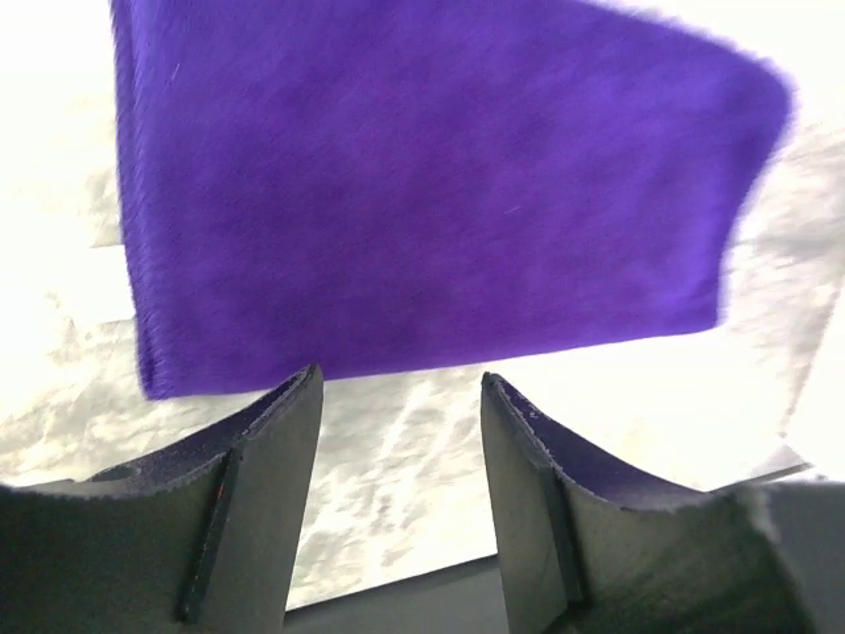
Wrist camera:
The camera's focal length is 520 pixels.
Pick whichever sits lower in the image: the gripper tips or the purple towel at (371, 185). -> The gripper tips
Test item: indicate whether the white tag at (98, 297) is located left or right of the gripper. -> Left
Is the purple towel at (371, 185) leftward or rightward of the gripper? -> Left
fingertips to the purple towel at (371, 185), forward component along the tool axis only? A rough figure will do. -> 8 centimetres
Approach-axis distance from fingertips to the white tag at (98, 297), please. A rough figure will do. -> 3 centimetres
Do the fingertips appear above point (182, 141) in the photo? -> No
